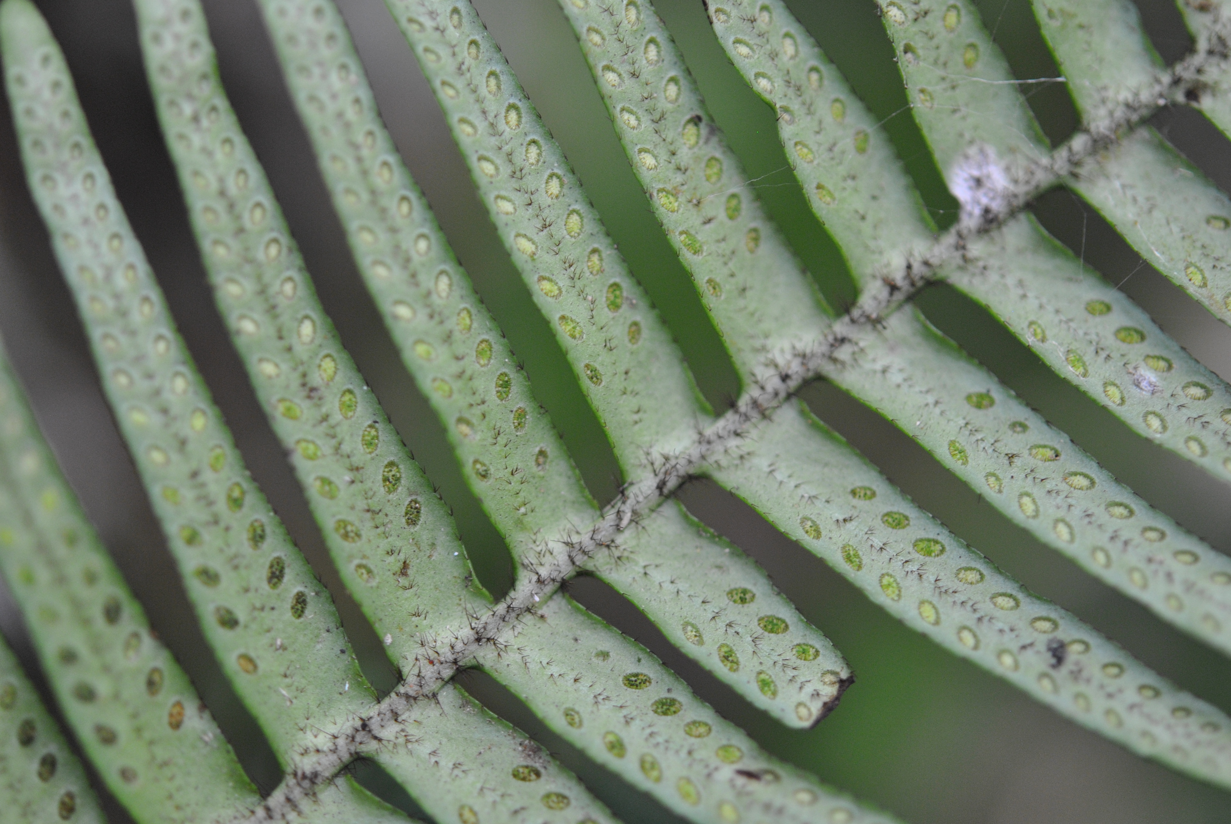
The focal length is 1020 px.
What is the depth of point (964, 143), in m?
0.05
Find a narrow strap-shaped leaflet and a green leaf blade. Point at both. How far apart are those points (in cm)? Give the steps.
Narrow strap-shaped leaflet: at (725, 615), depth: about 5.2 cm
Green leaf blade: at (654, 725), depth: about 5.1 cm
Difference across the image: about 0.6 cm
Depth difference = 5.2 - 5.1 = 0.1 cm
Distance = sqrt(difference across the image^2 + depth difference^2) = sqrt(0.6^2 + 0.1^2) = 0.6 cm
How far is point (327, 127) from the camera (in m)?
0.05
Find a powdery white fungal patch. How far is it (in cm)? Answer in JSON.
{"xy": [980, 186], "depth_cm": 5.4}
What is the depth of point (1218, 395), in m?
0.05
